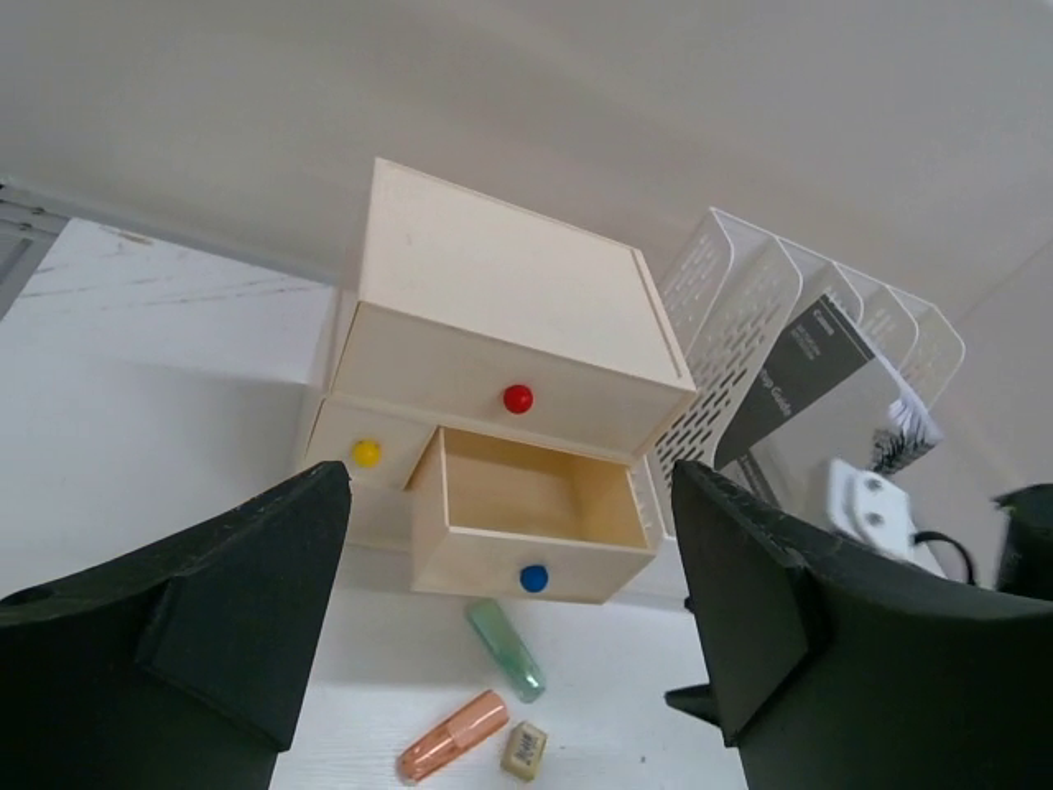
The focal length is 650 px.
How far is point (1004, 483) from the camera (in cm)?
82.8
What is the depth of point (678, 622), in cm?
61.0
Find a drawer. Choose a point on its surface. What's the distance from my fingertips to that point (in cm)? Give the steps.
Where the fingertips would meet: at (505, 474), depth ~ 14.9 cm
Drawer: at (505, 509), depth ~ 49.7 cm
Forward = object depth - fingertip depth = 49.7 - 14.9 = 34.8 cm
Right of the fingertips ~ -1.4 cm
Down from the fingertips ~ 6.5 cm
Straight-line distance = sqrt(forward**2 + right**2 + down**2) = sqrt(34.8**2 + (-1.4)**2 + 6.5**2) = 35.4 cm
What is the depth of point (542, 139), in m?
0.66
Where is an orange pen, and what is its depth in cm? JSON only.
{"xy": [484, 715], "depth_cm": 45.8}
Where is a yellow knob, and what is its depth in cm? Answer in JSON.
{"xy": [367, 451], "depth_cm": 42.9}
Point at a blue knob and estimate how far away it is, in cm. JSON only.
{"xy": [535, 575], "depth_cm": 42.2}
